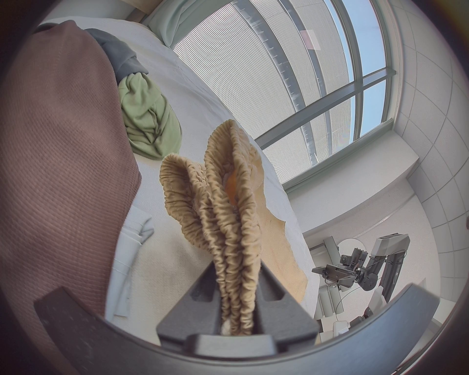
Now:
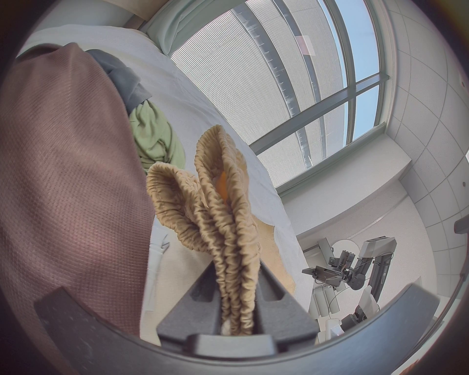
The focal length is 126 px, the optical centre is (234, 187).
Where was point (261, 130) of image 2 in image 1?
[266, 124]
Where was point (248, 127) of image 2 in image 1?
[252, 121]
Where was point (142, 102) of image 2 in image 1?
[134, 73]
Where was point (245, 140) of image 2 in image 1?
[250, 134]
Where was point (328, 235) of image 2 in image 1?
[334, 233]
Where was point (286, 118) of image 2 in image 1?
[291, 113]
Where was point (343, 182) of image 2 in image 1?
[349, 179]
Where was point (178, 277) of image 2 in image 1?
[163, 275]
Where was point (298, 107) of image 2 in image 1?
[303, 102]
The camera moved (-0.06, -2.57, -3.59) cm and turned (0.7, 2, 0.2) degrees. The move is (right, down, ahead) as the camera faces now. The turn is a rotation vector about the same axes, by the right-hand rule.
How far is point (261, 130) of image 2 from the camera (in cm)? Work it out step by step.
Match in image 1: (266, 124)
Lens distortion: too large to triangulate
Estimated depth ≈ 141.8 cm
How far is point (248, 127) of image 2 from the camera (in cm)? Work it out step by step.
Match in image 1: (252, 121)
Lens distortion: too large to triangulate
Estimated depth ≈ 133.5 cm
